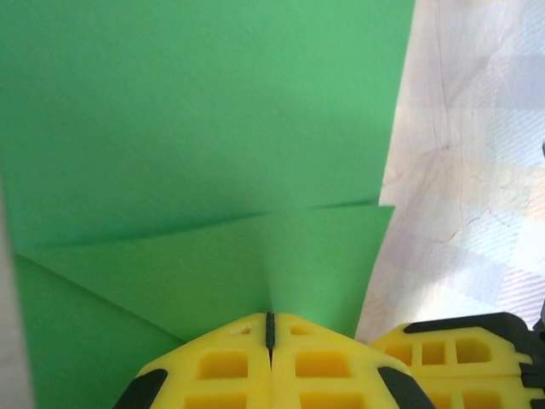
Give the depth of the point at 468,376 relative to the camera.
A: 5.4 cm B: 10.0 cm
B
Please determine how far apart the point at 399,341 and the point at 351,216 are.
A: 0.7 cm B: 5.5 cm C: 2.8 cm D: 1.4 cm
B
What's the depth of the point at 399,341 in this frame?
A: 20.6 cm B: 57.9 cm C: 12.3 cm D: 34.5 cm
C
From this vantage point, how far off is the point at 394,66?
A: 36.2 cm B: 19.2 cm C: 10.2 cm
C
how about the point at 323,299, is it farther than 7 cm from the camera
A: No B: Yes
B
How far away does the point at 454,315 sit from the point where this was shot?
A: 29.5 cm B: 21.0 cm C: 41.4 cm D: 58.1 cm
B
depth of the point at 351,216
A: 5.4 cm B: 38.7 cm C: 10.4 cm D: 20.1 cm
C
